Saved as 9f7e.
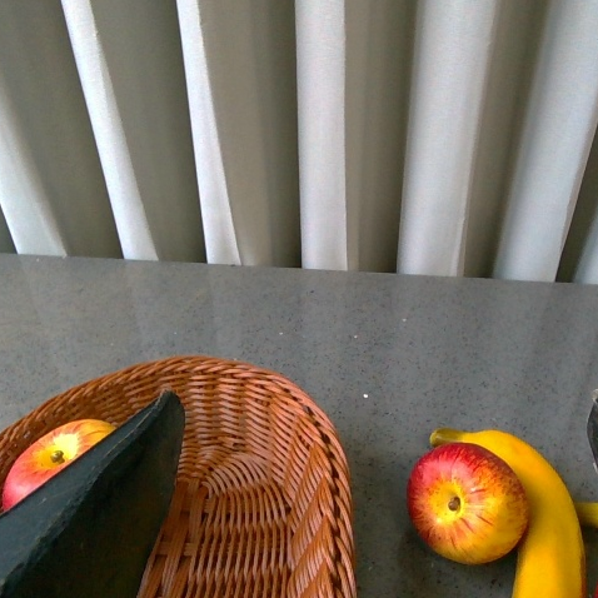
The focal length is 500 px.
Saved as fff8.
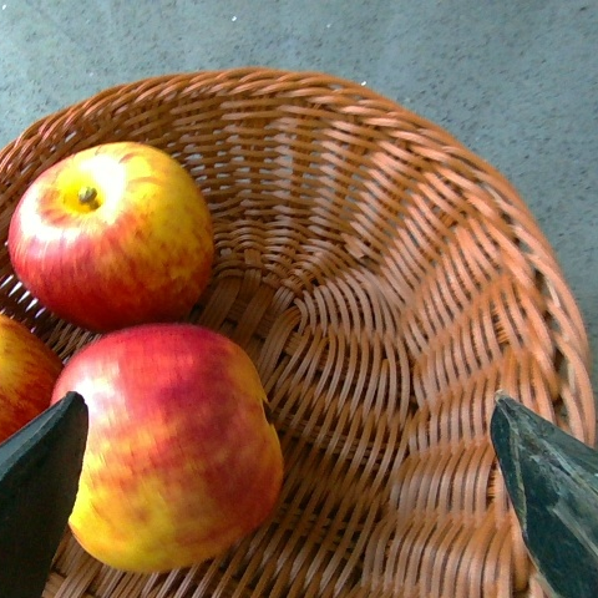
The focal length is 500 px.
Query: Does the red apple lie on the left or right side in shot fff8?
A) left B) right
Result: A
